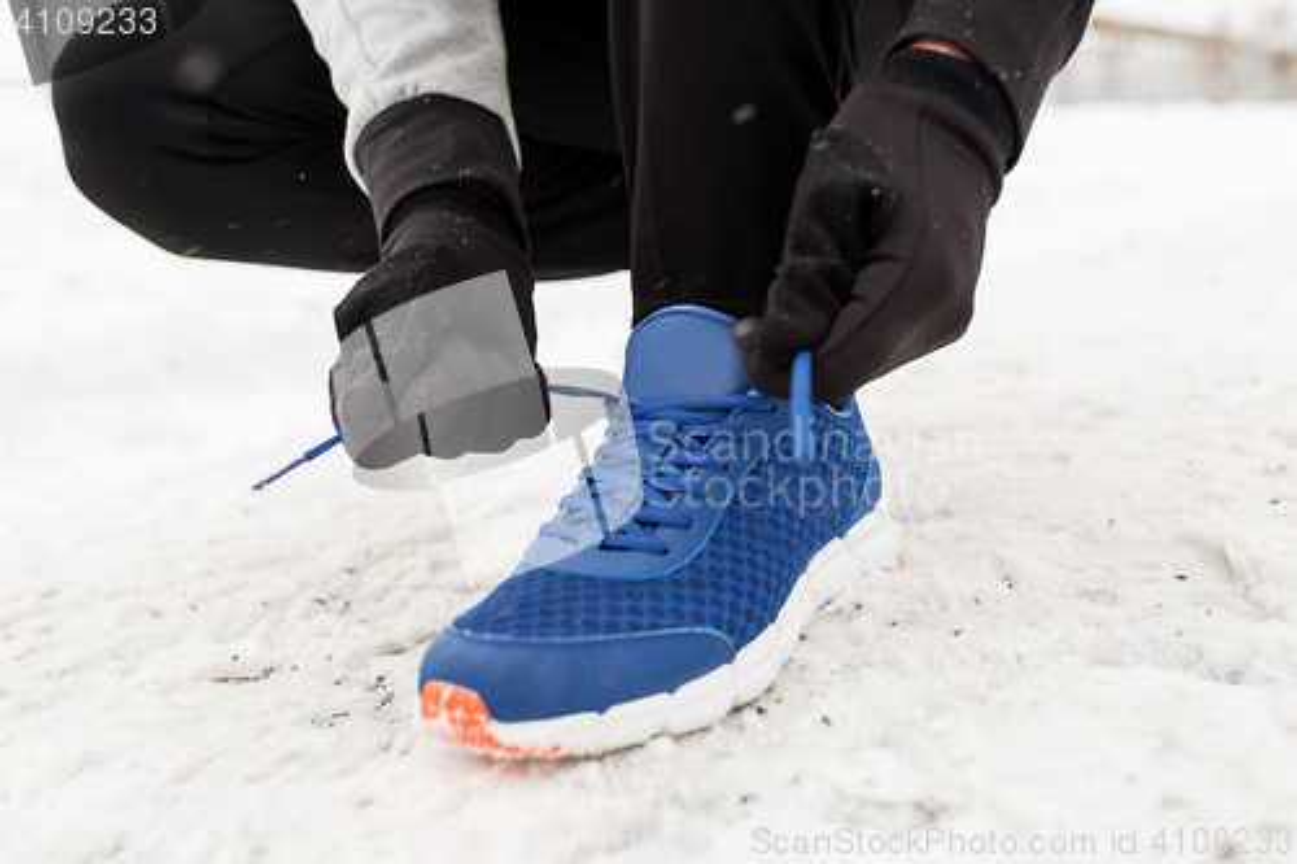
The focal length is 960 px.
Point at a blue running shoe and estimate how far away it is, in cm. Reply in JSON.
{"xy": [665, 561], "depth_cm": 46.3}
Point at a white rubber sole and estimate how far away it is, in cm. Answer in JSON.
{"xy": [696, 694], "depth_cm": 42.7}
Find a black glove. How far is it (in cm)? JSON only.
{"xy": [878, 240], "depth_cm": 39.7}
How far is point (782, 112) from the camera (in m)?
0.494
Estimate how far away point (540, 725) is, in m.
0.401
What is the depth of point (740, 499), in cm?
49.6
